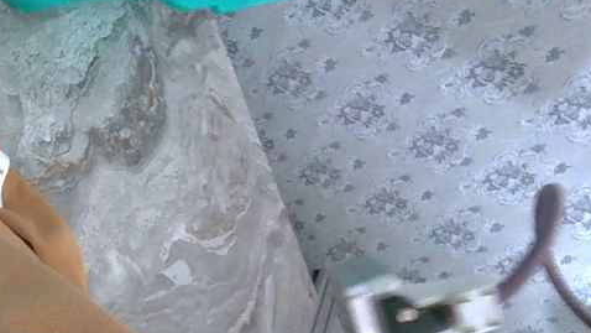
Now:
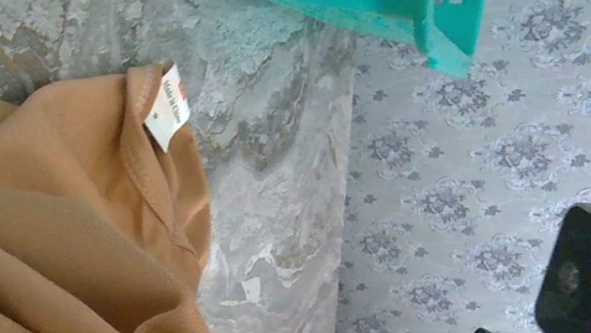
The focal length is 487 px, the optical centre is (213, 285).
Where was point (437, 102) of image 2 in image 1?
[310, 16]
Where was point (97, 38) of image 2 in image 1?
out of view
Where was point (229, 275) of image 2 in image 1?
[142, 272]
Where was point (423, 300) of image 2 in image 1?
[380, 207]
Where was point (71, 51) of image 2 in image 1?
out of view
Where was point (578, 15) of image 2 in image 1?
out of view
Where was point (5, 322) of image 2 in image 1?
out of view
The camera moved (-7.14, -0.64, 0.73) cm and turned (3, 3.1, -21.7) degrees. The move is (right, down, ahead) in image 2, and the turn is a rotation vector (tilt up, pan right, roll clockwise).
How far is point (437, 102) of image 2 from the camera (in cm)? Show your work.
Same point in image 1: (310, 16)
Lens distortion: small
Corrected for the turn = (310, 16) rotated by (-3, -3.1, 21.7) degrees = (365, 99)
Parallax in x = 365 - 437 = -72 px
Pixels from centre = 365 - 213 = 152 px
Depth = (focal length * move right - pixels from centre * move ahead) / parallax = (487 * (-7.14) - 152 * 0.73) / (-72) = (-3477.18 - 110.96) / (-72) = -3588.14 / (-72) = 49.8 cm
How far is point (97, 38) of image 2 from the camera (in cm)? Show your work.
Same point in image 1: out of view, so can't triangulate
Estimated depth ≈ 18.2 cm
